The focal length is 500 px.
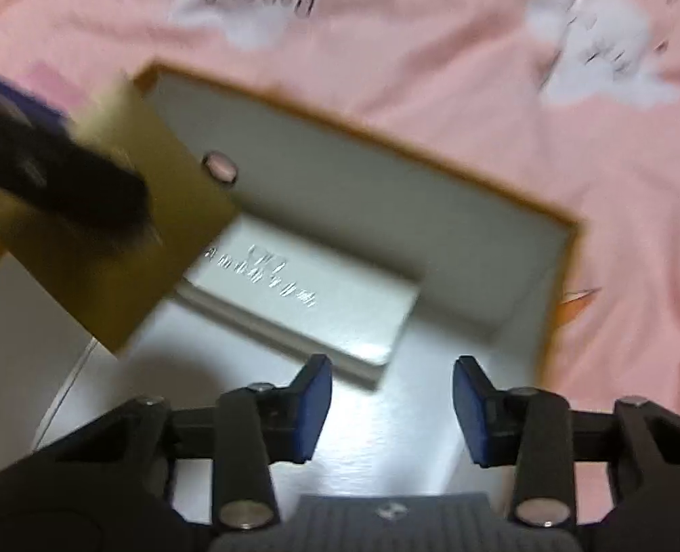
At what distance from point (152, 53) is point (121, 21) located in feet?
0.193

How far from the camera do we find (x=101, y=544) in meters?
0.051

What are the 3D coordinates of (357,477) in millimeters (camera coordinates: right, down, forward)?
(7, 99, 236)

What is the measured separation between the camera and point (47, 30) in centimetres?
37.1

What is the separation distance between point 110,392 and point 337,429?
4.90 inches

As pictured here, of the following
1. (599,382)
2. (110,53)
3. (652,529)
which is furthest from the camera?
(110,53)

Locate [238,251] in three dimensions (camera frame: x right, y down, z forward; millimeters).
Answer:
(-56, -13, 274)

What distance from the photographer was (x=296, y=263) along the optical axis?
27.1cm

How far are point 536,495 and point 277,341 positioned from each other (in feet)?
0.697

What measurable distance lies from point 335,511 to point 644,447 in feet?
0.162

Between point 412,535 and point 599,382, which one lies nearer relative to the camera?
point 412,535

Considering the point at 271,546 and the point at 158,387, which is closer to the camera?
the point at 271,546

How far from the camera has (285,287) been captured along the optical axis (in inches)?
10.51

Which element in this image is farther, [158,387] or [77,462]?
[158,387]

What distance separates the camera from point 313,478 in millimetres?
234

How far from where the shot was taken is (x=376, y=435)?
9.63 inches

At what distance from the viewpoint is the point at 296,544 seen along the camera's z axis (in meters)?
0.054

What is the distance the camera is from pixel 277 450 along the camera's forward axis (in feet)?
0.307

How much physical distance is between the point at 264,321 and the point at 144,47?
0.828ft

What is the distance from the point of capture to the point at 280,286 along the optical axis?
0.877 feet

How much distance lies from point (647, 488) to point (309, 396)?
0.067 metres

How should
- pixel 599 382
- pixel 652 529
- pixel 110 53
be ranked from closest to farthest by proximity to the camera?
pixel 652 529 → pixel 599 382 → pixel 110 53

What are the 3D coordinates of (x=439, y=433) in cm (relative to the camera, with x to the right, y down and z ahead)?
(4.9, 8.0, 24.4)
